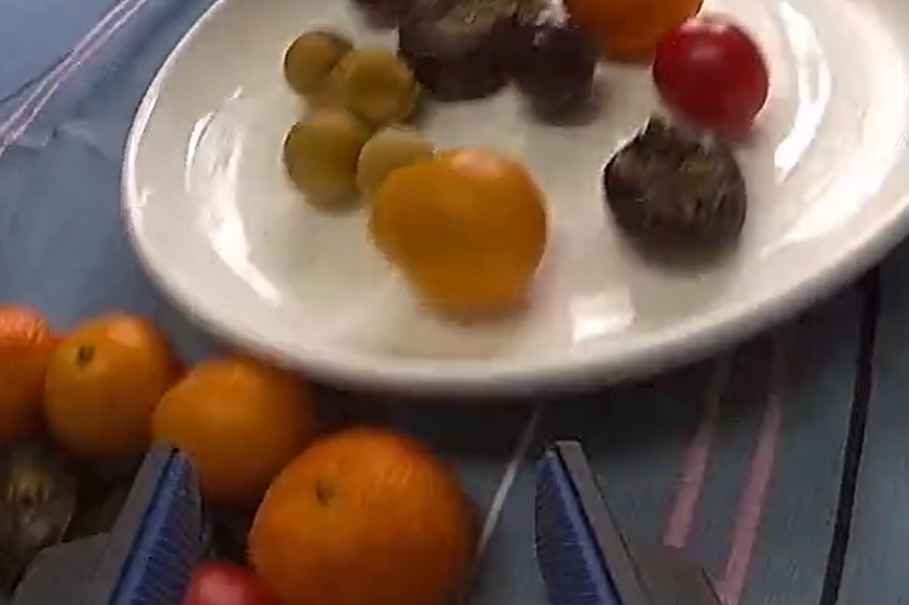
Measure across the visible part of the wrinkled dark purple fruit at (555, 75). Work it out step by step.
Actual span ≈ 2.9 cm
Opposite edges: (555, 15), (555, 116)
Span in the image = 116 - 15 = 101 px
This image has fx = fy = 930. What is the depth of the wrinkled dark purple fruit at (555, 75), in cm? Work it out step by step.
Depth = focal length * actual span / span in the image = 930 * 2.9 / 101 = 26.7 cm
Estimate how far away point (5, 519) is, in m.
0.208
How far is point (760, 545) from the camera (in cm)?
16.4
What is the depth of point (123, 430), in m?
0.213
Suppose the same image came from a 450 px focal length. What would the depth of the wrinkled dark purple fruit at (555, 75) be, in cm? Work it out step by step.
Depth = focal length * actual span / span in the image = 450 * 2.9 / 101 = 12.9 cm
